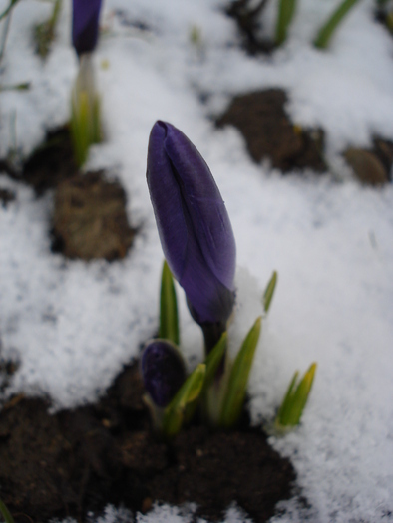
Give an estimate of the overall length of the green shoot at (85, 112). Use millimeters. Roughly is fine.
30 millimeters
Estimate the green shoot at (85, 112)'s real width, not how big it looks in the image. Use millimeters. Roughly is fine.
8 millimeters
Give me the range from the camera to the green leaf at (239, 378). Use millimeters. Roughly is fine.
131 millimeters
How long is it, the green leaf at (239, 378)? Use millimeters. Roughly is fine.
23 millimeters
